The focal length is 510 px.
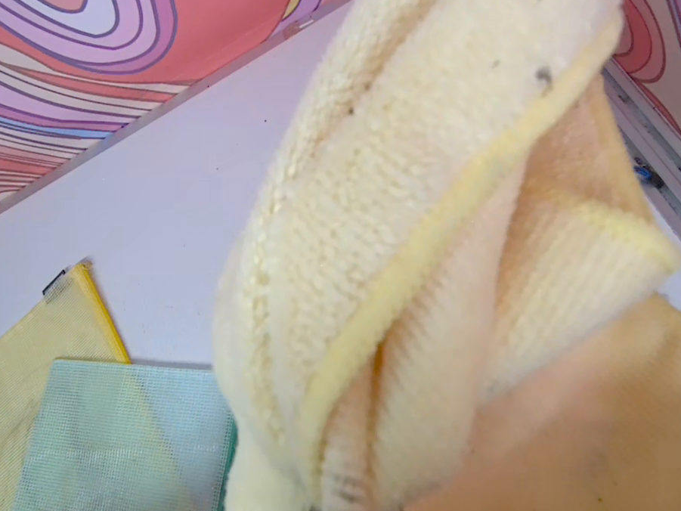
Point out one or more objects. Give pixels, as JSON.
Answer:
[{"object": "pale yellow cloth", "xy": [450, 236]}]

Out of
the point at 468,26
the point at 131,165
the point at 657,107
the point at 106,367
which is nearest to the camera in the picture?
the point at 468,26

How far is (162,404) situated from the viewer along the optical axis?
51.6 centimetres

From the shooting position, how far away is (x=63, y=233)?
0.632 meters

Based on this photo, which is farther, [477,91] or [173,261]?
[173,261]

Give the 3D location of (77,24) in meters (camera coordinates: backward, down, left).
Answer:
(-0.561, -0.239, 0.288)

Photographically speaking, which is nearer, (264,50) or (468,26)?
(468,26)

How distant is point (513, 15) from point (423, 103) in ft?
0.059

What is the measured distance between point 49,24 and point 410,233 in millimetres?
620

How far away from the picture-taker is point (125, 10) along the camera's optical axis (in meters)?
0.566

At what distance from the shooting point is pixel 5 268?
644 millimetres

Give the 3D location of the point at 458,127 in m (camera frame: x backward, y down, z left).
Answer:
(-0.075, -0.018, -0.018)

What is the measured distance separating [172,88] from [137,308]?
27.6cm

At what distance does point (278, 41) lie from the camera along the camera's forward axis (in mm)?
646

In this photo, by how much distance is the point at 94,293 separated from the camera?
586 mm

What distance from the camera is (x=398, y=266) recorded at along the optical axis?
7.6cm

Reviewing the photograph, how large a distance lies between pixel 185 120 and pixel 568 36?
24.10 inches

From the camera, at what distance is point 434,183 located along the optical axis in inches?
2.95
